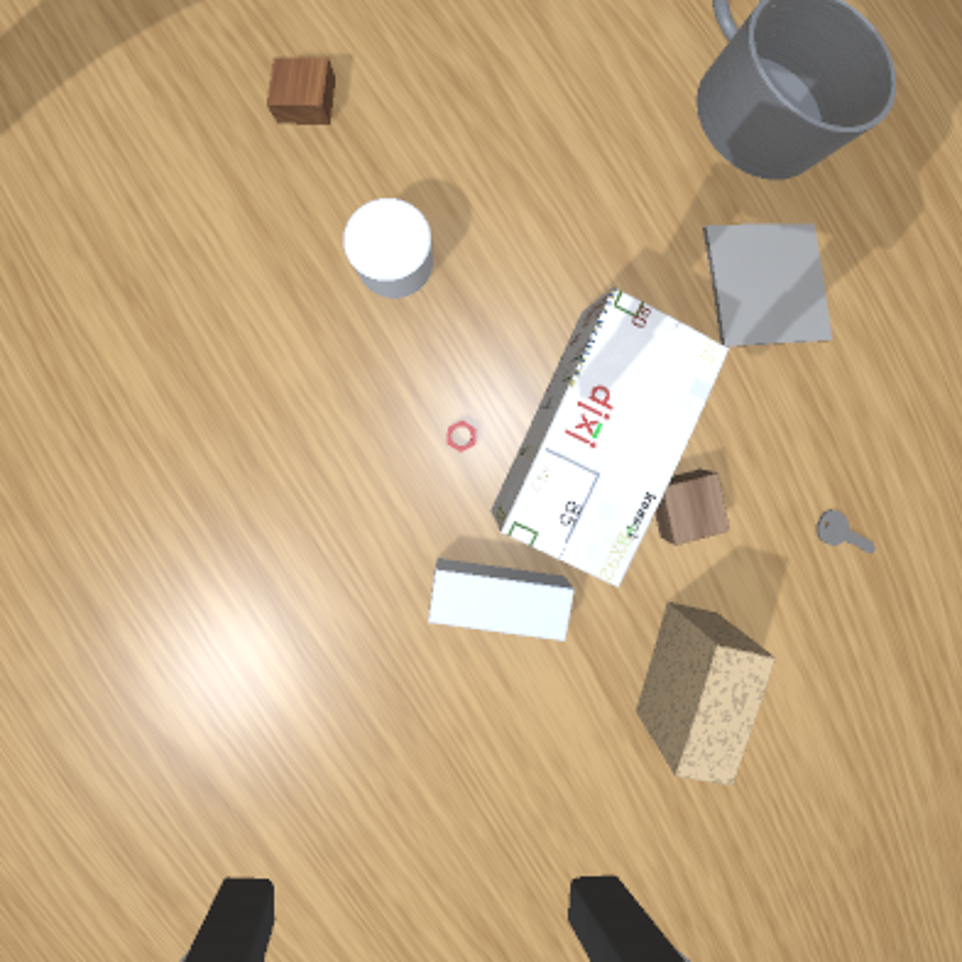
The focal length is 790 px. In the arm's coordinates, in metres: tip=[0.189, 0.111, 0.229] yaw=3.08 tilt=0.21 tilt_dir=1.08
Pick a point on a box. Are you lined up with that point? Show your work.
Box: pixel (608, 434)
Spot straight below the gripper: (440, 587)
Offset right in the image ≈ 0.076 m
Offset up in the image ≈ 0.086 m
Image right, in the arm's axes = (cos(yaw), sin(yaw)) = (cos(3.08), sin(3.08)) = (-0.998, 0.062)
Image up, in the arm's axes = (-sin(yaw), cos(yaw)) = (-0.062, -0.998)
Move = offset right × image right + offset up × image up = 0.076 × (-0.998, 0.062) + 0.086 × (-0.062, -0.998) = (-0.081, -0.081) m
Target = tip + move = (0.189, 0.111) + (-0.081, -0.081) = (0.108, 0.030) m
Distance to move = √((-0.081)² + (-0.081)²) = 0.115 m
Lined up (within 0.02 m)? 0.115 ≥ 0.02, so no
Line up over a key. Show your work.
Key: pixel (840, 532)
Spot straight below the gripper: (440, 587)
Offset right in the image ≈ 0.248 m
Offset up in the image ≈ 0.035 m
Image right, in the arm's axes = (cos(yaw), sin(yaw)) = (cos(3.08), sin(3.08)) = (-0.998, 0.062)
Image up, in the arm's axes = (-sin(yaw), cos(yaw)) = (-0.062, -0.998)
Move = offset right × image right + offset up × image up = 0.248 × (-0.998, 0.062) + 0.035 × (-0.062, -0.998) = (-0.250, -0.020) m
Target = tip + move = (0.189, 0.111) + (-0.250, -0.020) = (-0.061, 0.091) m
Distance to move = √((-0.250)² + (-0.020)²) = 0.251 m
Lined up already (within 0.02 m)? 0.251 ≥ 0.02, so no
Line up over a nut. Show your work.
Nut: pixel (466, 444)
Spot straight below the gripper: (440, 587)
Offset right in the image ≈ 0.012 m
Offset up in the image ≈ 0.076 m
Image right, in the arm's axes = (cos(yaw), sin(yaw)) = (cos(3.08), sin(3.08)) = (-0.998, 0.062)
Image up, in the arm's axes = (-sin(yaw), cos(yaw)) = (-0.062, -0.998)
Move = offset right × image right + offset up × image up = 0.012 × (-0.998, 0.062) + 0.076 × (-0.062, -0.998) = (-0.017, -0.075) m
Target = tip + move = (0.189, 0.111) + (-0.017, -0.075) = (0.172, 0.036) m
Distance to move = √((-0.017)² + (-0.075)²) = 0.077 m
Lined up already (within 0.02 m)? 0.077 ≥ 0.02, so no
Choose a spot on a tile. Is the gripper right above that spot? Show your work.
Tile: pixel (767, 282)
Spot straight below the gripper: (440, 587)
Offset right in the image ≈ 0.188 m
Offset up in the image ≈ 0.182 m
Image right, in the arm's axes = (cos(yaw), sin(yaw)) = (cos(3.08), sin(3.08)) = (-0.998, 0.062)
Image up, in the arm's axes = (-sin(yaw), cos(yaw)) = (-0.062, -0.998)
Move = offset right × image right + offset up × image up = 0.188 × (-0.998, 0.062) + 0.182 × (-0.062, -0.998) = (-0.199, -0.170) m
Target = tip + move = (0.189, 0.111) + (-0.199, -0.170) = (-0.010, -0.059) m
Distance to move = √((-0.199)² + (-0.170)²) = 0.262 m
Lined up (within 0.02 m)? 0.262 ≥ 0.02, so no
